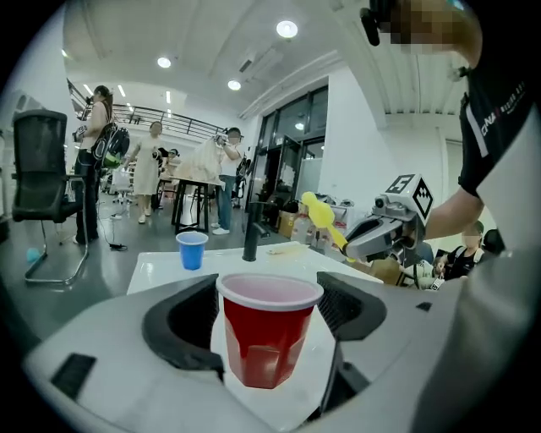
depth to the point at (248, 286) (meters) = 0.1
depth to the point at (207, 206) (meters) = 1.7
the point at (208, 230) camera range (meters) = 1.8
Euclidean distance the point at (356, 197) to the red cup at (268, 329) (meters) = 2.7
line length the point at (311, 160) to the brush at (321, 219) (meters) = 3.6
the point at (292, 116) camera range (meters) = 3.8
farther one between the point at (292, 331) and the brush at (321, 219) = brush at (321, 219)
